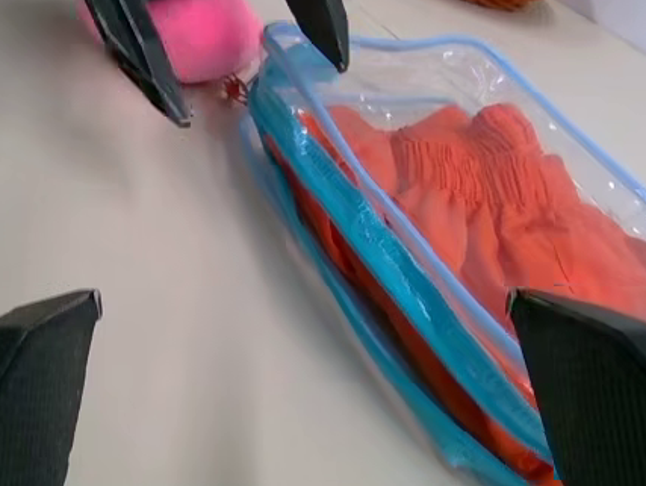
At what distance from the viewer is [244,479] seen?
160mm

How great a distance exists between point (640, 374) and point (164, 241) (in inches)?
6.84

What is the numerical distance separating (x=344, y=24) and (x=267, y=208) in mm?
77

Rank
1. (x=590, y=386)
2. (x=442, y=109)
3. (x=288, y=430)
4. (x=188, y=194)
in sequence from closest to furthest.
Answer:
(x=590, y=386) < (x=288, y=430) < (x=188, y=194) < (x=442, y=109)

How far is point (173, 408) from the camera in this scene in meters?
0.168

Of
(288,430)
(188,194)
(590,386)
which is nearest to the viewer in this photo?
(590,386)

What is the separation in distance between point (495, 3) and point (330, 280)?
0.485 m

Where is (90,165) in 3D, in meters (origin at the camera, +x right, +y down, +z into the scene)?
(-0.093, -0.031, 0.232)

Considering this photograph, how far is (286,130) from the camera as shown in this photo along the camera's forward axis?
9.24 inches

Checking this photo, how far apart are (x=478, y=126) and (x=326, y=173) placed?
11.6 cm

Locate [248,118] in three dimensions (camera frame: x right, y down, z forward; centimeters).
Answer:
(-3.7, -6.1, 29.2)

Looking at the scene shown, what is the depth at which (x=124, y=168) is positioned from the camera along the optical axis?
0.783 feet

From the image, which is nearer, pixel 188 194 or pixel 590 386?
pixel 590 386

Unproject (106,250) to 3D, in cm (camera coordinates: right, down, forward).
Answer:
(-7.6, 0.3, 20.3)

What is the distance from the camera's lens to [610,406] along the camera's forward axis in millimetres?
76

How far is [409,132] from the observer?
289mm

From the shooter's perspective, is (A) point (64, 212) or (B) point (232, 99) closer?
(A) point (64, 212)

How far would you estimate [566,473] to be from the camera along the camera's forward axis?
86 millimetres

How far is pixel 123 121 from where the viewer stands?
0.857 ft

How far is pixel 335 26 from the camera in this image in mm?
231

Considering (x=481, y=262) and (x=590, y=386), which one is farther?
(x=481, y=262)

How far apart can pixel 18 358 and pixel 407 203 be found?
19.0 centimetres
